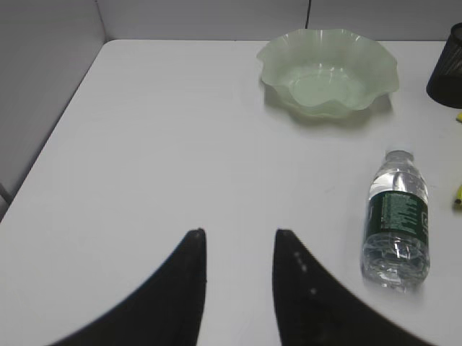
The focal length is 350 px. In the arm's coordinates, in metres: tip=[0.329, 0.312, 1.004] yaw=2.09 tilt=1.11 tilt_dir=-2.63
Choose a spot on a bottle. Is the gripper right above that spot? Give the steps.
Bottle: pixel (398, 220)
Going straight down, the gripper lands: below the image
Offset right in the image ≈ 0.164 m
Offset up in the image ≈ 0.139 m
Image right, in the arm's axes = (cos(yaw), sin(yaw)) = (cos(2.09), sin(2.09)) = (-0.496, 0.868)
Image up, in the arm's axes = (-sin(yaw), cos(yaw)) = (-0.868, -0.496)
Move = offset right × image right + offset up × image up = 0.164 × (-0.496, 0.868) + 0.139 × (-0.868, -0.496) = (-0.202, 0.073) m
Target = tip + move = (0.329, 0.312) + (-0.202, 0.073) = (0.127, 0.385) m
Distance to move = √((-0.202)² + 0.073²) = 0.215 m
Lined up (within 0.02 m)? 0.215 ≥ 0.02, so no
